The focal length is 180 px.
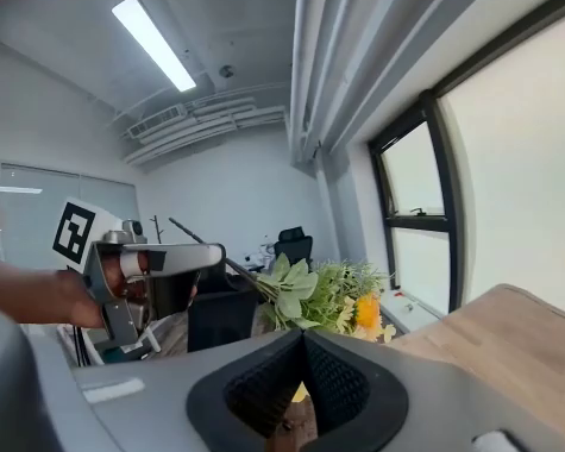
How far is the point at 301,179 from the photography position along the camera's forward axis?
9.328 ft

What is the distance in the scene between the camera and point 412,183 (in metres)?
1.33

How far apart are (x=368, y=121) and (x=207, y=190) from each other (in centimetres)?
255.1

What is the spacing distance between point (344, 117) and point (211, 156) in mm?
2229

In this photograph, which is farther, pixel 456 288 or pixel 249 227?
pixel 249 227

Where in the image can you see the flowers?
(322, 293)

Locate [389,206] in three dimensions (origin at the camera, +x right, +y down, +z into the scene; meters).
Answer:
(1.118, -0.224, 1.695)

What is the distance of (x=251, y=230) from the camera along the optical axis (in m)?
2.89

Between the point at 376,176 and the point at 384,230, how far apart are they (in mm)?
591

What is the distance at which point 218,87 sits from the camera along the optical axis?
2.21 meters

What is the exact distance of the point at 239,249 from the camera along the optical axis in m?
2.91

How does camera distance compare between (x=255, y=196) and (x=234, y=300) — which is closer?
(x=234, y=300)

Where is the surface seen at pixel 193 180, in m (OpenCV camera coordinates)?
(-1.519, -0.786, 2.934)

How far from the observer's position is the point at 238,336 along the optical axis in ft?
2.61

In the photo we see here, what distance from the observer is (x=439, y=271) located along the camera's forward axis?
1081 mm

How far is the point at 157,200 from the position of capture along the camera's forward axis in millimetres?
2941

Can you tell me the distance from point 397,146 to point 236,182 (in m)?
2.34

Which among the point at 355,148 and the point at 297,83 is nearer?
the point at 297,83
